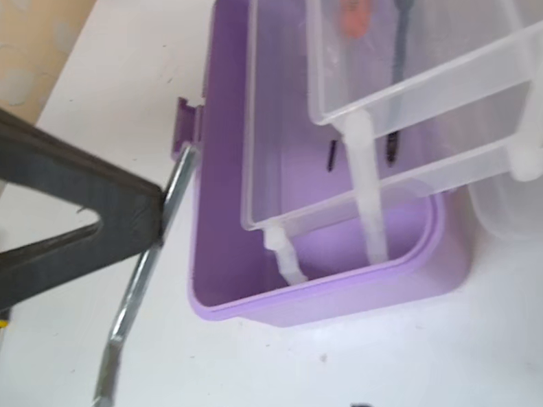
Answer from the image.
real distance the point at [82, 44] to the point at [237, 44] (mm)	465
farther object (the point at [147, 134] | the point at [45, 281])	point at [147, 134]
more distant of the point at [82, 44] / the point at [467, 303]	point at [82, 44]
